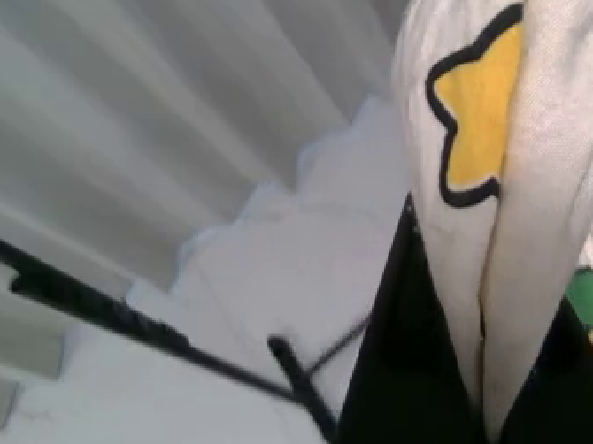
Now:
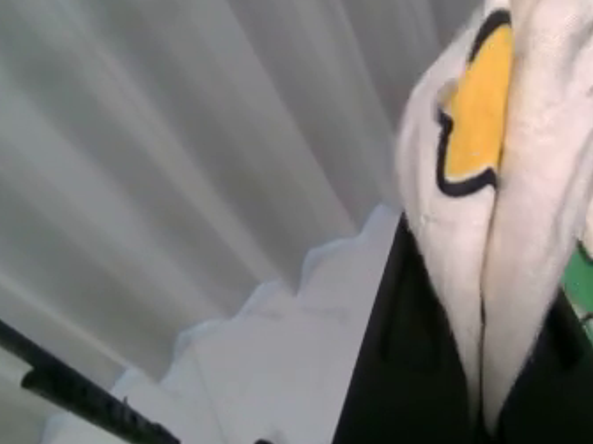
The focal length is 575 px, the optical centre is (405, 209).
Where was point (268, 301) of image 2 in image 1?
[266, 204]
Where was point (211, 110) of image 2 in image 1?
[176, 4]
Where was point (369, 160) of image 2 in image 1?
[352, 47]
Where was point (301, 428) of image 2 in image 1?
[312, 323]
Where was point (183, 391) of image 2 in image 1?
[192, 298]
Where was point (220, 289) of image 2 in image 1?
[216, 195]
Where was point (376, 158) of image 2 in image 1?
[359, 44]
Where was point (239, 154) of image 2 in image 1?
[214, 51]
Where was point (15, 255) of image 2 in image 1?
out of view
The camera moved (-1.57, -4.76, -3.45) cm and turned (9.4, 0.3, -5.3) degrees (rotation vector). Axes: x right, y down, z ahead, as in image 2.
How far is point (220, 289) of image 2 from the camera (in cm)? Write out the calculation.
Match in image 1: (216, 195)
Lens distortion: small
Corrected for the turn = (216, 195) rotated by (-9.4, -0.3, 5.3) degrees = (209, 272)
Parallax in y = 272 - 289 = -17 px
Pixels from centre = 272 - 209 = 63 px
Depth = (focal length × move down - pixels from centre × move ahead) / parallax = (575 × (-4.76) - 63 × (-3.45)) / (-17) = (-2737 - (-217.35)) / (-17) = -2519.65 / (-17) = 148.2 cm
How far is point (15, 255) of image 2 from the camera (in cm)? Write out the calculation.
Match in image 1: out of view, so can't triangulate
Depth by eye ≈ 112.8 cm
